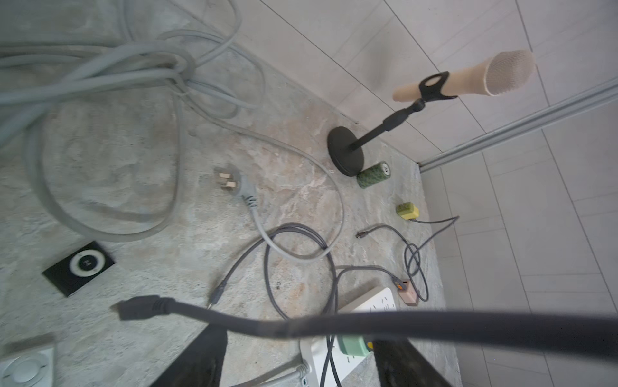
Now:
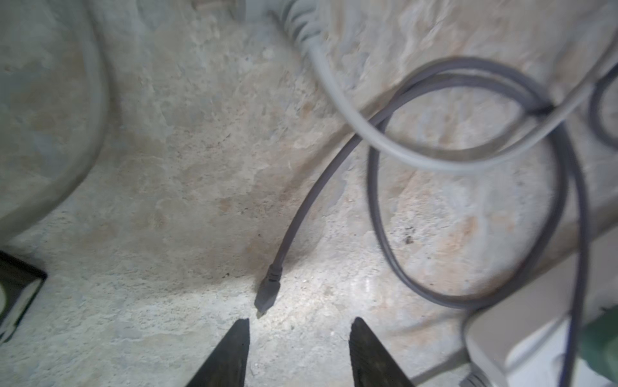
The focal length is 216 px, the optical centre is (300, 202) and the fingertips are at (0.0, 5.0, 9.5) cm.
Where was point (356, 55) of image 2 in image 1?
[265, 213]
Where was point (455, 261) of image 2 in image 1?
[296, 302]
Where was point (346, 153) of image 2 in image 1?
[257, 244]
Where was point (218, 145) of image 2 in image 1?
[211, 229]
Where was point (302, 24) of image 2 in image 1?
[252, 202]
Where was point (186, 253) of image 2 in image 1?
[183, 270]
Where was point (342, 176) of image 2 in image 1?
[255, 253]
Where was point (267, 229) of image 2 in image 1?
[221, 267]
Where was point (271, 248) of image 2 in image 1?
[221, 276]
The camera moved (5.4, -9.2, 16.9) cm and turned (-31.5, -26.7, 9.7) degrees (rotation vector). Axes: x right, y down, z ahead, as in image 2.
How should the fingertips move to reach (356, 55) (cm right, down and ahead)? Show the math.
In image 1: (265, 213)
Lens distortion: small, but non-square pixels can throw off triangulation
Depth ≈ 11.3 cm
Right of the camera ≈ 3.0 cm
Down from the camera ≈ -7.2 cm
Offset = (right, down, depth) - fingertips = (3.0, -7.2, 11.3) - (0.0, 5.0, 9.5) = (3.0, -12.2, 1.8) cm
Between the fingers? no
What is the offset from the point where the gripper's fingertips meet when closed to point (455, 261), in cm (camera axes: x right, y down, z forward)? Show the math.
In image 1: (296, 302)
Lens distortion: small, but non-square pixels can throw off triangulation
Depth ≈ 14.3 cm
Right of the camera ≈ 10.4 cm
Down from the camera ≈ 3.6 cm
Offset = (right, down, depth) - fingertips = (10.4, 3.6, 14.3) - (0.0, 5.0, 9.5) = (10.4, -1.4, 4.8) cm
Between the fingers? no
